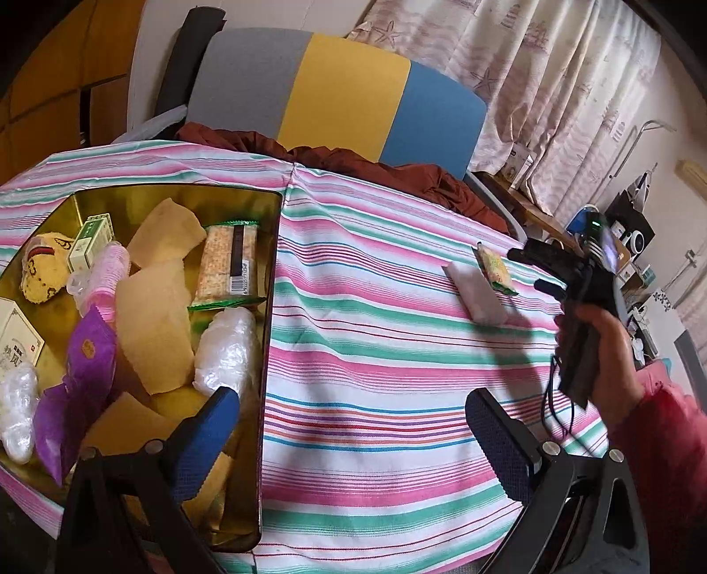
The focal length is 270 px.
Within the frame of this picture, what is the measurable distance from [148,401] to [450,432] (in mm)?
227

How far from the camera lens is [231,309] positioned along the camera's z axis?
168mm

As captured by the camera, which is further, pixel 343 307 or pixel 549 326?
pixel 549 326

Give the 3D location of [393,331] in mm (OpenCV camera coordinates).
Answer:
(39, 21, 245)

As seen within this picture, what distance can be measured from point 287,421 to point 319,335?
0.073 meters

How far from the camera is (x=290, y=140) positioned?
804 mm

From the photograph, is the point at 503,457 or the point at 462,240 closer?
the point at 503,457

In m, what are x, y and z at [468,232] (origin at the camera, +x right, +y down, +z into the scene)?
(0.230, -0.149, 0.482)

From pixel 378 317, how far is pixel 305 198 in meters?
0.191

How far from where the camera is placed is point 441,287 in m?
0.325

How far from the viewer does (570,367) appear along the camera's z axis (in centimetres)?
20.1

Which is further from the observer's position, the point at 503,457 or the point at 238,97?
the point at 238,97

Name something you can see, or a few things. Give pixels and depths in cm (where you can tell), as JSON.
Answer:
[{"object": "chair", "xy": [335, 102], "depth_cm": 73.2}, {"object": "long snack bar", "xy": [227, 261], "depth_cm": 20.6}, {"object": "white block", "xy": [475, 293], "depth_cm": 32.4}, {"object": "pink roller", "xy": [108, 274]}, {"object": "striped cloth", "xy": [376, 353], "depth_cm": 22.1}, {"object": "purple pack", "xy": [89, 361]}]

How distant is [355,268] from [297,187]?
0.159m

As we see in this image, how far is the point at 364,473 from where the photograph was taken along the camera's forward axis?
0.155m

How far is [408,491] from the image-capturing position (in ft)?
0.500

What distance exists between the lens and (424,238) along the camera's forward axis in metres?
0.394

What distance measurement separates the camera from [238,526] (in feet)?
0.360
